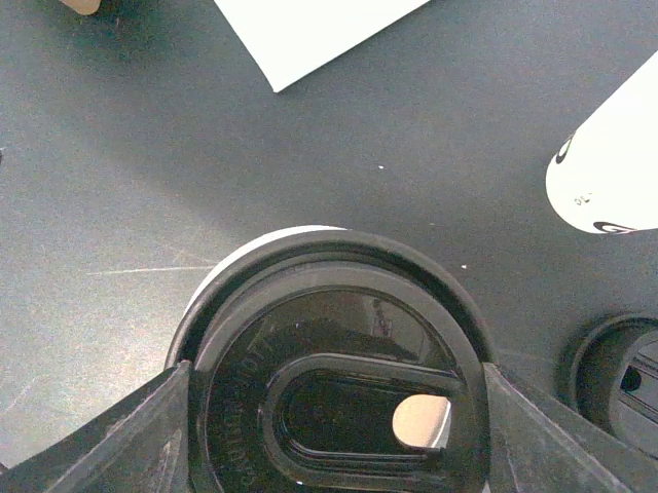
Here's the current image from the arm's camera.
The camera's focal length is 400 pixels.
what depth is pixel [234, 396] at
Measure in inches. ~3.7 in.
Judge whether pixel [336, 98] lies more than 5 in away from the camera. Yes.
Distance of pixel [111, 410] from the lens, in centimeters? ~7.3 cm.
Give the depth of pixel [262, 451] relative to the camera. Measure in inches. ~3.7 in.
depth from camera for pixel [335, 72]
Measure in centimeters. ~26.2 cm.
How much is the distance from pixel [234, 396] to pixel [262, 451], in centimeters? ~1.5 cm.
